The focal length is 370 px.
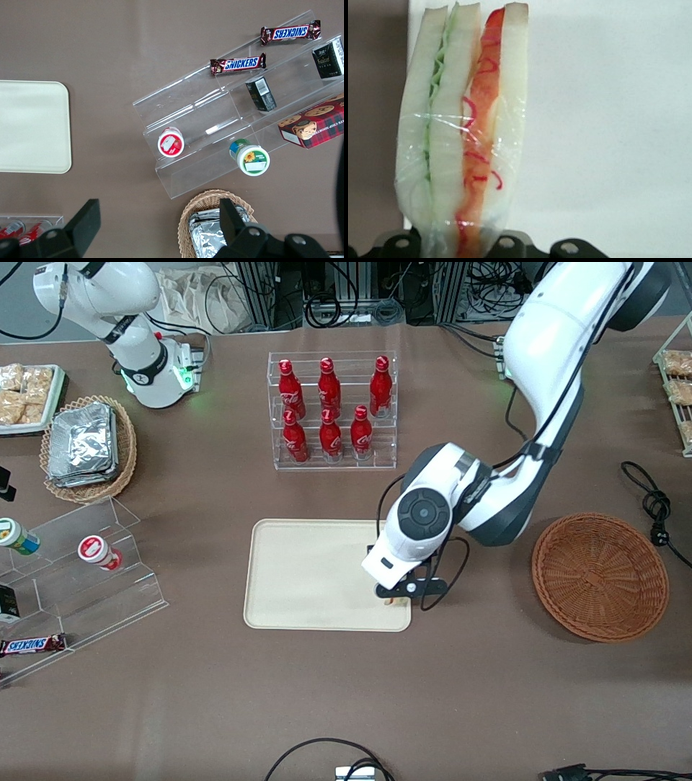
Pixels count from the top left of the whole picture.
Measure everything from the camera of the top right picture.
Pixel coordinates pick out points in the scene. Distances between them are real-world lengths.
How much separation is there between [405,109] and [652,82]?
0.199 m

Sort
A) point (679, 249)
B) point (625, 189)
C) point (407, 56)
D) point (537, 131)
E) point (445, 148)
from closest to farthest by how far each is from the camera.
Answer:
1. point (445, 148)
2. point (407, 56)
3. point (537, 131)
4. point (625, 189)
5. point (679, 249)

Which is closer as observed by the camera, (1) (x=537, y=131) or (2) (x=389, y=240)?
(2) (x=389, y=240)

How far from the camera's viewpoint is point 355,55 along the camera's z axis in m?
0.248

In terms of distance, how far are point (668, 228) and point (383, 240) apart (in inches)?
10.97

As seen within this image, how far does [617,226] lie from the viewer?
1.076 feet

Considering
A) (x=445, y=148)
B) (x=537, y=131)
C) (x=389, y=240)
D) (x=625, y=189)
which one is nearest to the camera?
(x=389, y=240)

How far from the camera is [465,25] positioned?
0.562 feet

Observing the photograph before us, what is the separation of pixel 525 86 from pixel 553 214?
0.184 metres

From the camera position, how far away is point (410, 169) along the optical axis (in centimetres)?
14.0

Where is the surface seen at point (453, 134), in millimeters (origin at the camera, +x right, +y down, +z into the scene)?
(-26, 2, 142)

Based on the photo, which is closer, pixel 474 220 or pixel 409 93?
pixel 474 220

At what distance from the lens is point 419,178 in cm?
13.8

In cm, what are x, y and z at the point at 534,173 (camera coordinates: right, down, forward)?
(1.0, 3.5, 29.8)

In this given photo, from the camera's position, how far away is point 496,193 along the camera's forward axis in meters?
0.137

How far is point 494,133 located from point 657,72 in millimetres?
182

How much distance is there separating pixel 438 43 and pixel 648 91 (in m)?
0.179

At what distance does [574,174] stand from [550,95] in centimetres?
7.0

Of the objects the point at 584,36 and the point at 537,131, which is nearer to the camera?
the point at 584,36

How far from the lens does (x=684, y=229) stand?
0.337 metres

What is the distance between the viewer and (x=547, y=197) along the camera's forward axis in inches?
12.13

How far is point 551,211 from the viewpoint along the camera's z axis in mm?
314

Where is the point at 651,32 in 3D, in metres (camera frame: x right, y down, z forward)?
(0.094, -0.070, 0.269)
